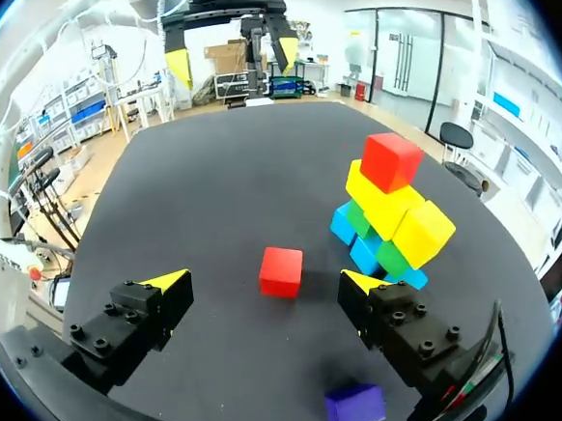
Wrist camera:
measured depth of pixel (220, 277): 172 millimetres
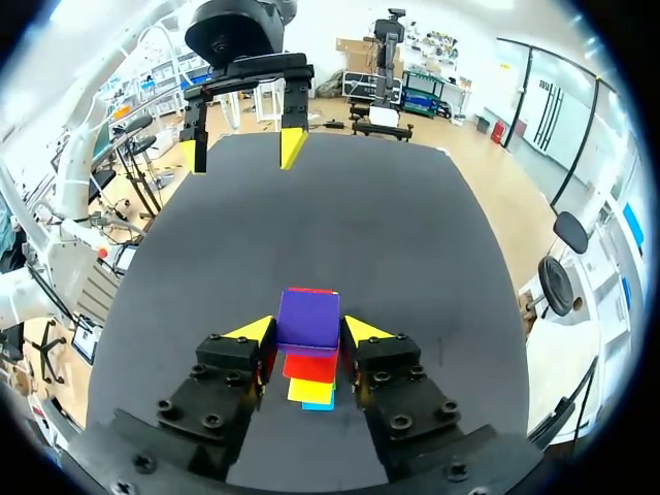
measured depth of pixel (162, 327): 225 millimetres
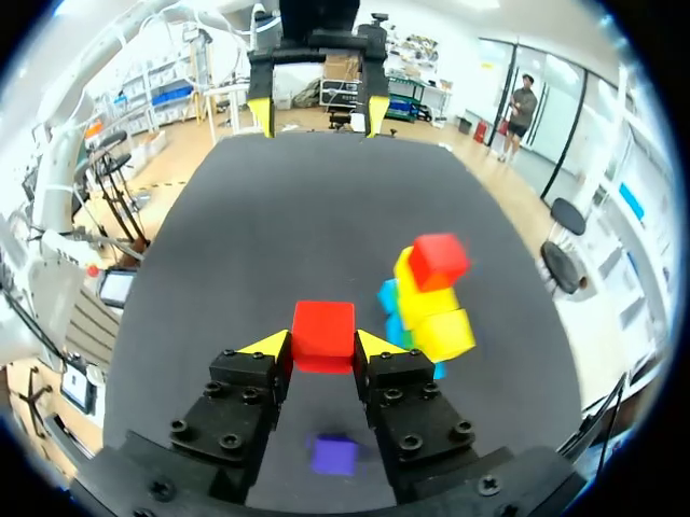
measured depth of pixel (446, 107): 3482 millimetres
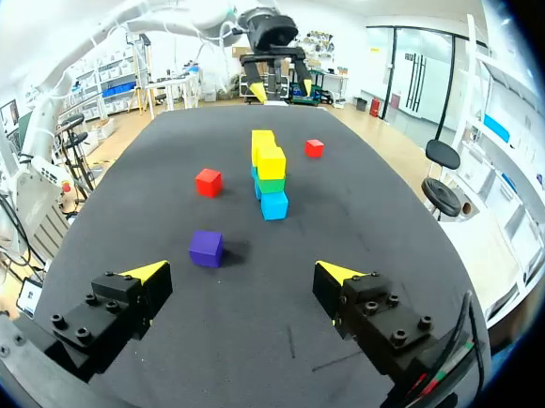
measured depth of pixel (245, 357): 141 millimetres
